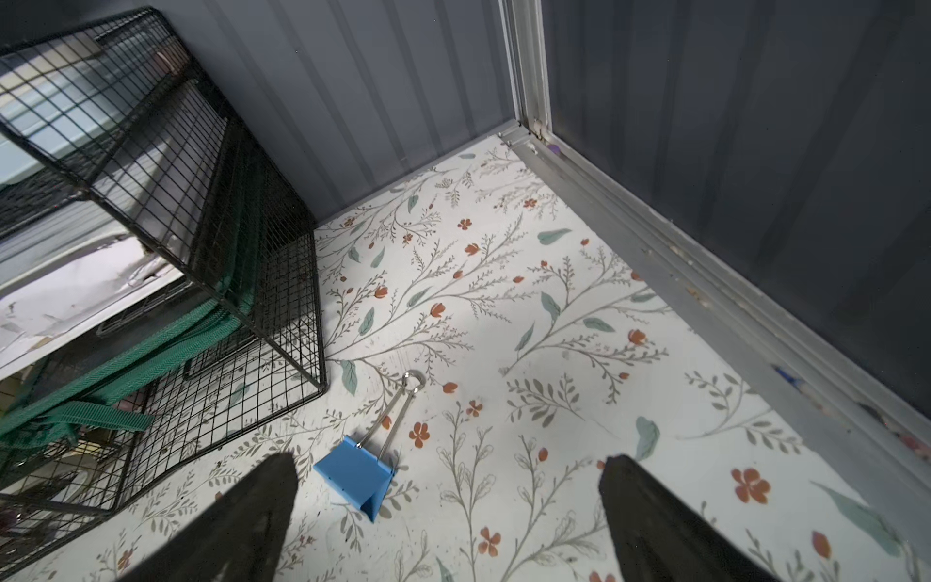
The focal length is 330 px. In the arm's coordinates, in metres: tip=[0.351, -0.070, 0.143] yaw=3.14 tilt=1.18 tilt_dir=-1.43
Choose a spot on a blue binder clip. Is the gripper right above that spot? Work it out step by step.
Blue binder clip: pixel (360, 477)
Going straight down, the gripper lands at: (525, 526)
Gap right in the image ≈ -0.107 m
Gap up in the image ≈ 0.027 m
Image right, in the arm's axes = (cos(yaw), sin(yaw)) = (cos(3.14), sin(3.14)) = (-1.000, 0.002)
Image up, in the arm's axes = (-sin(yaw), cos(yaw)) = (-0.002, -1.000)
Move = gap right × image right + gap up × image up = -0.107 × (-1.000, 0.002) + 0.027 × (-0.002, -1.000) = (0.107, -0.027) m
Target = tip + move = (0.351, -0.070) + (0.107, -0.027) = (0.458, -0.097) m
Length of the move = √(0.107² + (-0.027)²) = 0.110 m
Lined up (within 0.02 m)? 0.110 ≥ 0.02, so no
